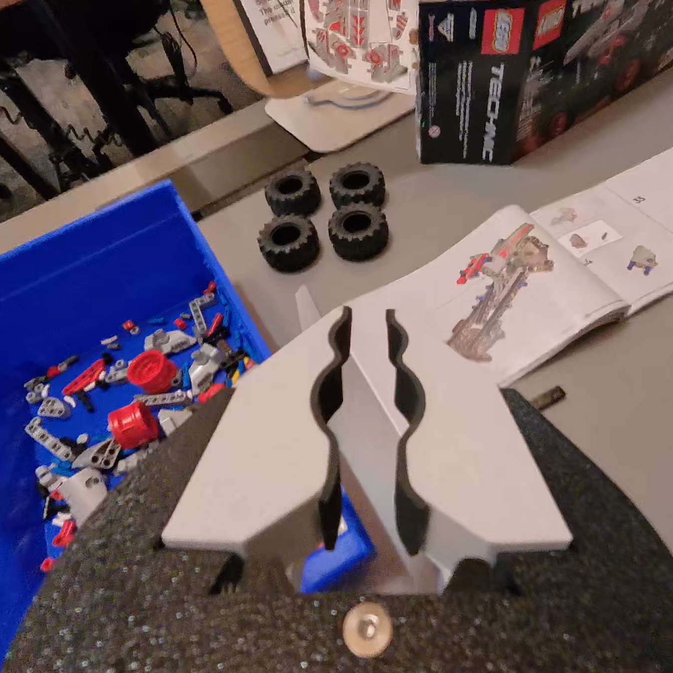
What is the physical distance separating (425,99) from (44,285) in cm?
36.2

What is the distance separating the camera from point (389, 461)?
268 mm

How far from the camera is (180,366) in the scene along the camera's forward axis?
1.151 feet

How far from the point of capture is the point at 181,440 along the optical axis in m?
0.084

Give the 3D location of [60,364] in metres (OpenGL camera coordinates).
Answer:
(-0.237, -0.027, -0.374)

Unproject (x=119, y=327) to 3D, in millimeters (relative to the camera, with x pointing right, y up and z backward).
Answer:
(-190, 6, -379)

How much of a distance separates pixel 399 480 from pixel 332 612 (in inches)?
1.07

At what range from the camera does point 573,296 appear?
27.7 centimetres

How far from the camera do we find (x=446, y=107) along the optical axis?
1.254ft

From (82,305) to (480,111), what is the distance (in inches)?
15.34

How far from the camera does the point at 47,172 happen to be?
6.839 ft

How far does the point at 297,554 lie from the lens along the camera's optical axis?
0.070 metres

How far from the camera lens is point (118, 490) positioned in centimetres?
7.4

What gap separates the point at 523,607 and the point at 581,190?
42.0 centimetres

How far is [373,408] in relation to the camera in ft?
0.959

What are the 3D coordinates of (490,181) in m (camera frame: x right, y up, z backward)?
(0.159, 0.154, -0.400)
